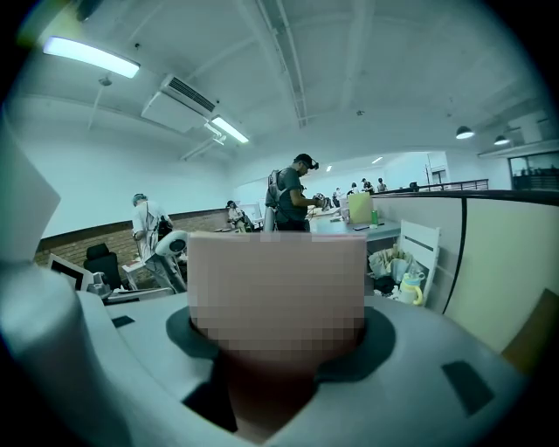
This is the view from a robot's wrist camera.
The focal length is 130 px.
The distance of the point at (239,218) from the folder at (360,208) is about 3.18 m.
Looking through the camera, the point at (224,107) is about 2.12 m away.
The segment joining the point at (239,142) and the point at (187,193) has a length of 2.17 m.
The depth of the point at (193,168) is 3.01 m.
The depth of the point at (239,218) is 3.71 m.
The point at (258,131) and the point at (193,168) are 2.09 m apart.
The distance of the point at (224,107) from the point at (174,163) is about 1.71 m.
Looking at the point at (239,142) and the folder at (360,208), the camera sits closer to the folder at (360,208).
